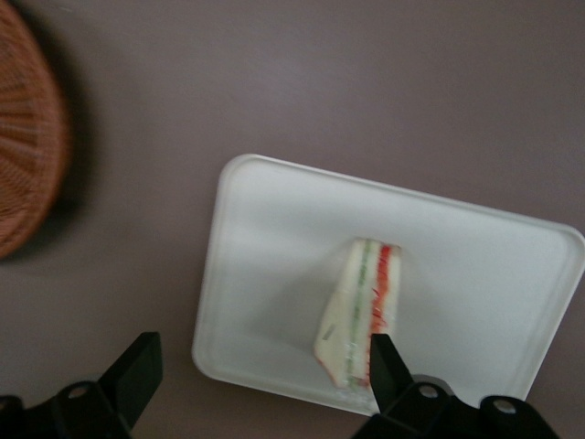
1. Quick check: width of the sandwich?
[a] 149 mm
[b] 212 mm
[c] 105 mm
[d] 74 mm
[d] 74 mm
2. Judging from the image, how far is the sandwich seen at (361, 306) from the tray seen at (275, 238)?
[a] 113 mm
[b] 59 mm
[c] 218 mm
[a] 113 mm
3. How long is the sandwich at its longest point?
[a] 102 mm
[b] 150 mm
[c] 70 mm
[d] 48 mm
[b] 150 mm
